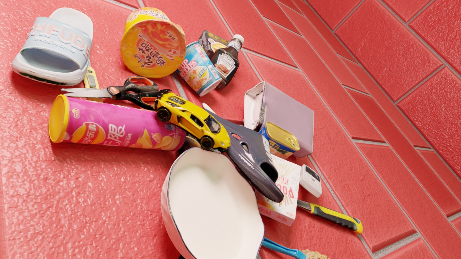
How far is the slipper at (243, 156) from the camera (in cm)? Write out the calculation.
Opposite edges: (206, 109), (278, 202)
Actual span across the view ~ 23.4 cm
Span in pixels = sqrt((278 - 206)**2 + (202 - 109)**2) = 118 px
Focal length ~ 330 px
Depth = focal length * actual span / span in pixels = 330 * 23.4 / 118 = 65.4 cm
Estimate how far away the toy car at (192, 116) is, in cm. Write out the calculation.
Opposite edges: (156, 98), (229, 146)
Actual span across the view ~ 15.3 cm
Span in pixels = sqrt((229 - 156)**2 + (146 - 98)**2) = 87 px
Depth = focal length * actual span / span in pixels = 330 * 15.3 / 87 = 58.0 cm
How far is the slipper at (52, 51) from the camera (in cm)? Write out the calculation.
Opposite edges: (13, 60), (89, 60)
Actual span across the view ~ 13.6 cm
Span in pixels = 89 - 13 = 76 px
Depth = focal length * actual span / span in pixels = 330 * 13.6 / 76 = 59.1 cm
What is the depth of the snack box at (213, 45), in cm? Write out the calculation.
Opposite edges: (204, 30), (218, 49)
Actual span across the view ~ 7.2 cm
Span in pixels = sqrt((218 - 204)**2 + (49 - 30)**2) = 24 px
Depth = focal length * actual span / span in pixels = 330 * 7.2 / 24 = 99.0 cm
